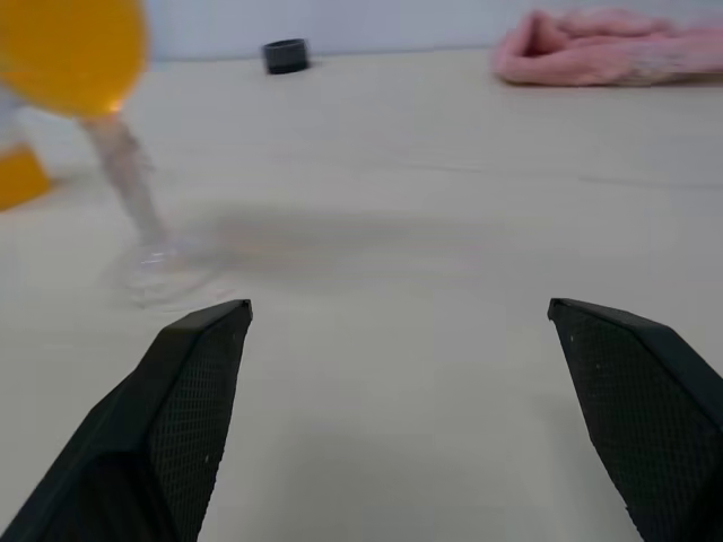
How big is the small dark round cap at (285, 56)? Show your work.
Real size ≈ 5.9 cm
Edges: (265, 60), (306, 53)
Apparent size = √((306 − 265)² + (60 − 53)²) = 42 px
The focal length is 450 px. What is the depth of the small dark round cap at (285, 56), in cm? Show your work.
Depth = focal length × real size / apparent size = 450 × 5.9 / 42 = 63.2 cm
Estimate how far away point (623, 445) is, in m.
0.076
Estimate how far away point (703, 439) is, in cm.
5.9
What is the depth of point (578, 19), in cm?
43.1
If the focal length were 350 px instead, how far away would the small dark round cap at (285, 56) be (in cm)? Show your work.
Depth = focal length × real size / apparent size = 350 × 5.9 / 42 = 49.2 cm
